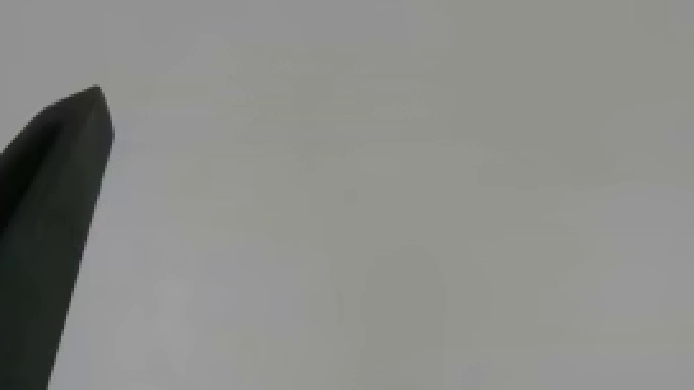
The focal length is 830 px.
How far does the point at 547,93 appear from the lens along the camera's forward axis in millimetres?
344

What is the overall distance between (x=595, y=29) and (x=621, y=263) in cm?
13.9

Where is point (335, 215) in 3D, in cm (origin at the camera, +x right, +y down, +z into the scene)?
(-0.4, 0.7, 30.1)

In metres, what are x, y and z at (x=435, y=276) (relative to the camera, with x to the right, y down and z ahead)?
(0.030, 0.027, 0.281)

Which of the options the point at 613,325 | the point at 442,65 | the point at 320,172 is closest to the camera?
the point at 613,325

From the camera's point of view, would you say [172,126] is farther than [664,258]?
Yes

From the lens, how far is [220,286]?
0.922 ft

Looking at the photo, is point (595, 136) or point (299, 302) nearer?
point (299, 302)

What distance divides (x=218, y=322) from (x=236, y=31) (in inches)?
6.35

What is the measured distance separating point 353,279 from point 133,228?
0.083 m

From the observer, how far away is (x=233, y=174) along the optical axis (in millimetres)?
317

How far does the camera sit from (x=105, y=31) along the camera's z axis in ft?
1.260

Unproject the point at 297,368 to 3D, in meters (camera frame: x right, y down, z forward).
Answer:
(-0.015, 0.053, 0.258)

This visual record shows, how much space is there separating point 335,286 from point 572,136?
118mm

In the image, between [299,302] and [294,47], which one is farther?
[294,47]

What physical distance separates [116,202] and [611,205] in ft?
0.599

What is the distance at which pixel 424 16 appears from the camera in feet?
1.265

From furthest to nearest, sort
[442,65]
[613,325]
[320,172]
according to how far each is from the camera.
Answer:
[442,65] > [320,172] > [613,325]

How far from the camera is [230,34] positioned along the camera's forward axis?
38.0cm

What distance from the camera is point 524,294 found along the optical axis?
0.900 feet

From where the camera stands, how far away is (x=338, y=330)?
0.267 m

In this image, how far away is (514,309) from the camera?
270mm

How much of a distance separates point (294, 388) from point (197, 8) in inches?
8.34
